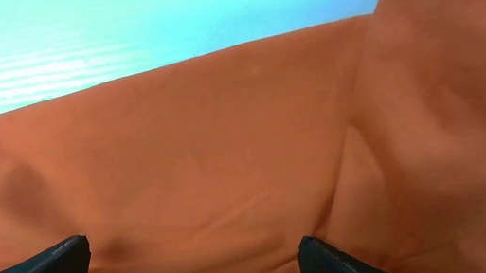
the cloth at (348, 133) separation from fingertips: 3in
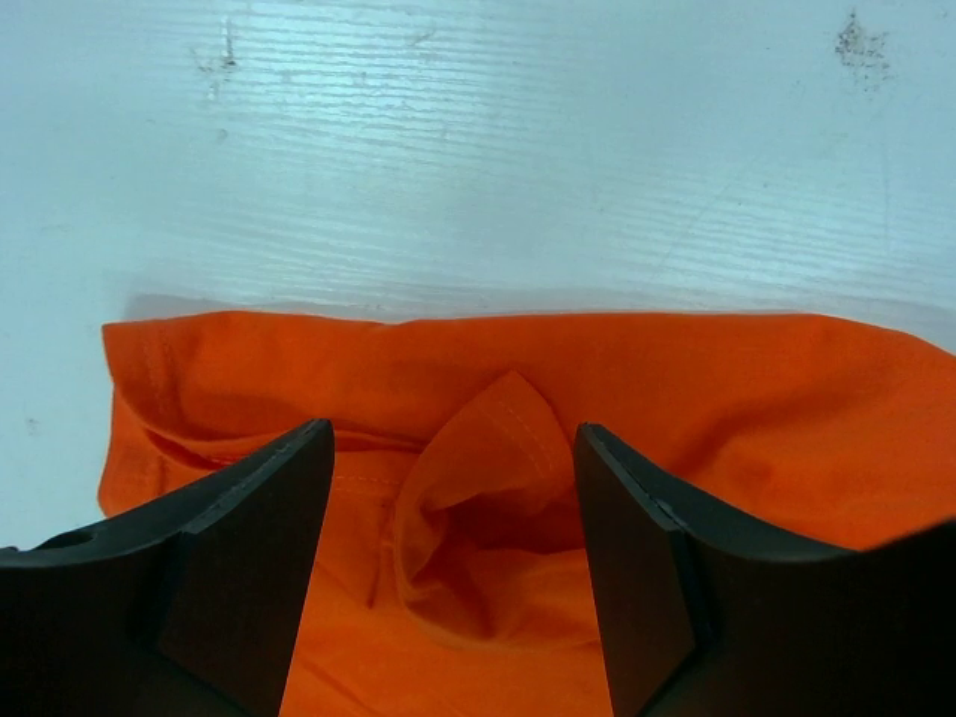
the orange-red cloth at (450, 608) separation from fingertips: 3in
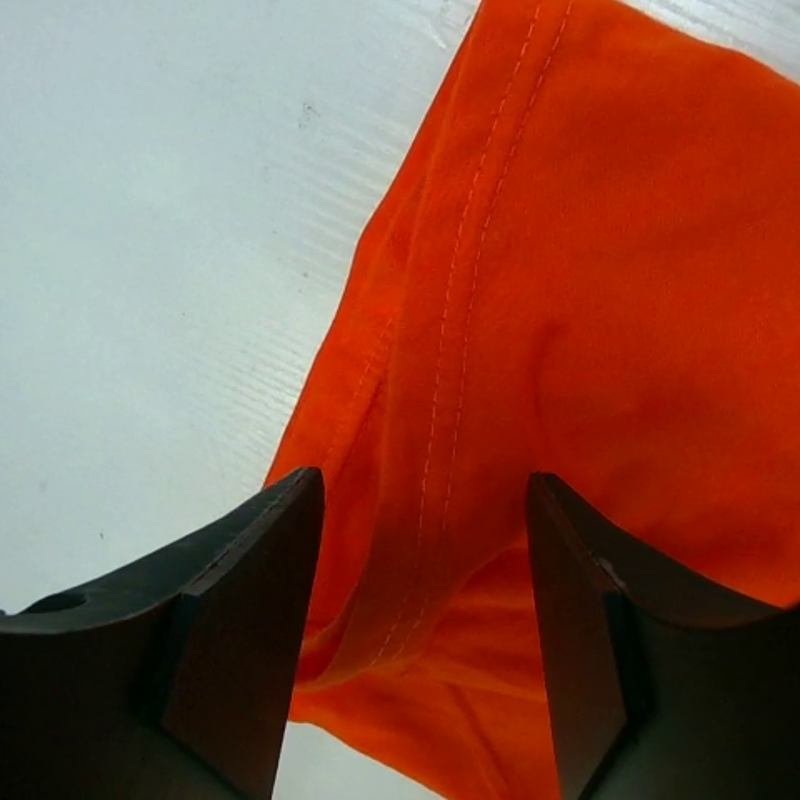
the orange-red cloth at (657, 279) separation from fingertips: 3in
